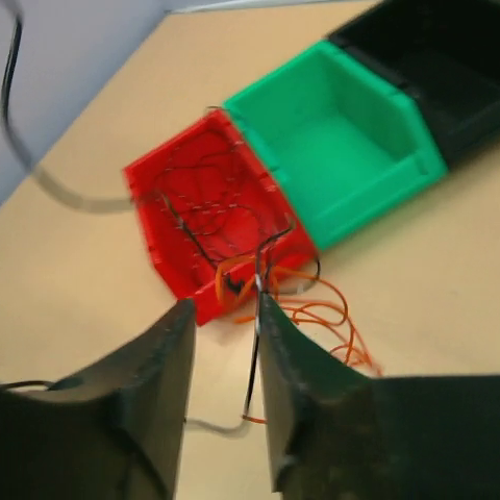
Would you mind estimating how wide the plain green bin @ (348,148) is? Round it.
~12 centimetres
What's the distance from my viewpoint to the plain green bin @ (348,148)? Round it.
~41 centimetres
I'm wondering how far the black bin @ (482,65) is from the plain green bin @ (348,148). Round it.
~14 centimetres
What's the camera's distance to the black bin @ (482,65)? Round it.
~38 centimetres
